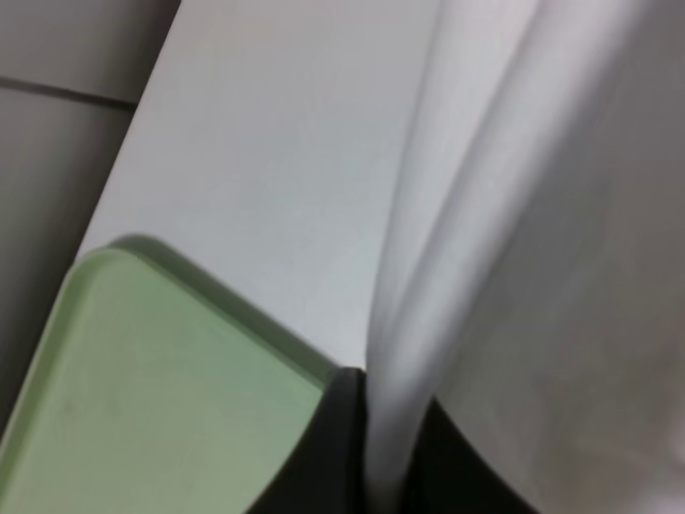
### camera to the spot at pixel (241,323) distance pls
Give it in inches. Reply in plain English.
The camera sees the spot at pixel (241,323) at a depth of 10.8in.

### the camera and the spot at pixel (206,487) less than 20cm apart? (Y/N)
N

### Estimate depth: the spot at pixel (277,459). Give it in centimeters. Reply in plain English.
The spot at pixel (277,459) lies at roughly 27.0cm from the camera.

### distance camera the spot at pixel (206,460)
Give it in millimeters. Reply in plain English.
The camera sees the spot at pixel (206,460) at a depth of 282mm.

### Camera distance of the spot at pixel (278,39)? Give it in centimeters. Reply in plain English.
The depth of the spot at pixel (278,39) is 26.4cm.

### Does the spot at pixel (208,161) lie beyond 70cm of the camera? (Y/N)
N

